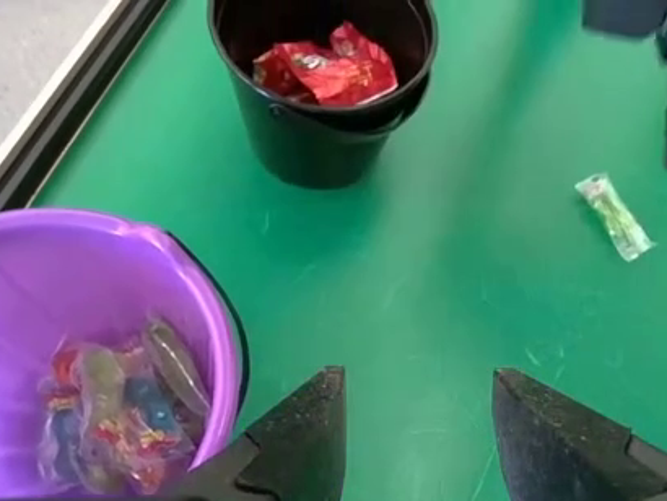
With respect to the picture, does the purple cup at (34,277) head down or up to reach the black cup at (316,143)? Answer in JSON.
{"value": "up"}
Horizontally, is the purple cup at (34,277) to the left or right of the gripper in the frame? Answer in JSON.
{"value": "left"}
As pictured, are the gripper fingers to the left or the right of the black cup at (316,143)? Answer in JSON.
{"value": "right"}
Would the fingertips end up short of the purple cup at (34,277) if the gripper moved forward exactly 30cm? Answer in JSON.
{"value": false}
